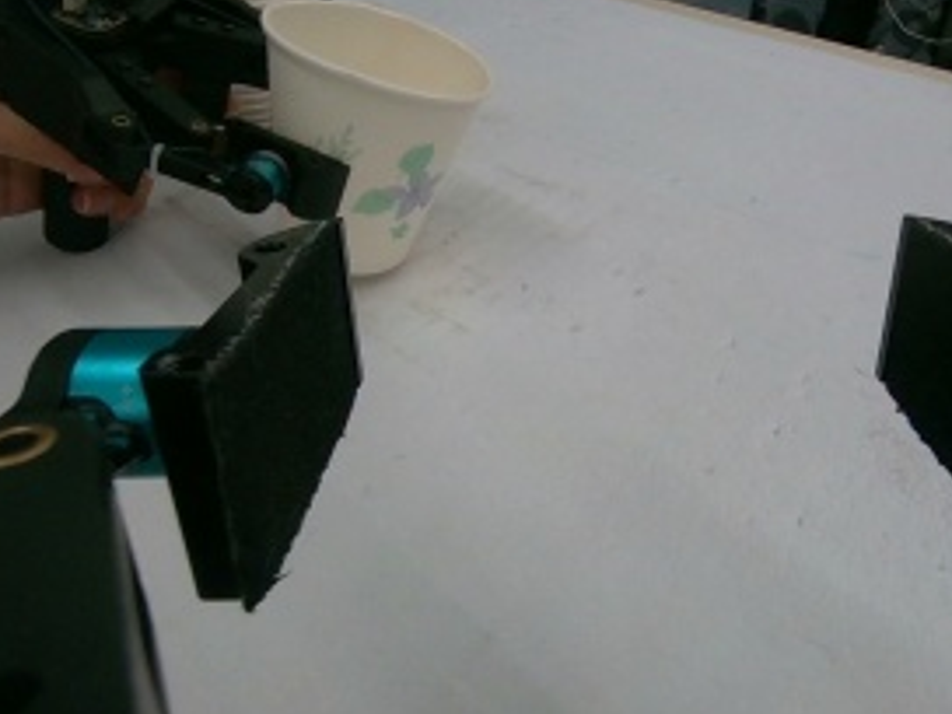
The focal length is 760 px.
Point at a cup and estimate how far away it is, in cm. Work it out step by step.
Position in the image: (383, 85)
Opposite edges: (272, 92), (442, 174)
Size in the image = sqrt((442 - 272)^2 + (174 - 92)^2) = 189 px
Real size ≈ 6.2 cm
Distance = focal length * real size / size in the image = 760 * 6.2 / 189 = 24.9 cm
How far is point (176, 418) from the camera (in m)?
0.070
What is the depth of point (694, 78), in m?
0.453
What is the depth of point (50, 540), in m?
0.054
